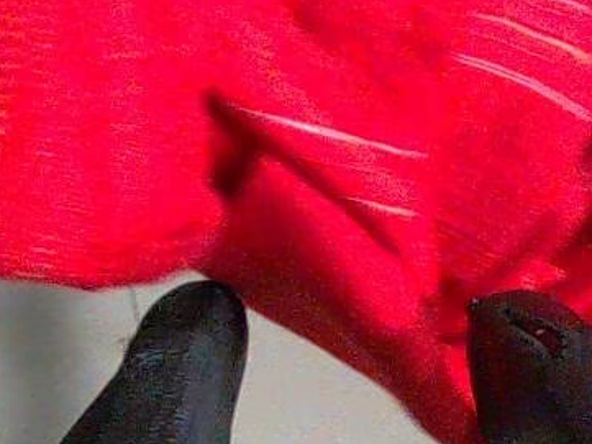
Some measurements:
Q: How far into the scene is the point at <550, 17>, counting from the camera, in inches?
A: Approx. 3.7 inches.
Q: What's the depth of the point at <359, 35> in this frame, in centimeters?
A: Approx. 8.7 centimeters.
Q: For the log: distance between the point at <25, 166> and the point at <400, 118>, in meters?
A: Approx. 0.049 meters.
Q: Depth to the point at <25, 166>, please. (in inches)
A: Approx. 2.5 inches.
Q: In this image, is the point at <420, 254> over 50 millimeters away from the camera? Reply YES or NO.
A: YES.
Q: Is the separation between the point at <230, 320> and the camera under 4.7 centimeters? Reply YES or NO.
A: NO.
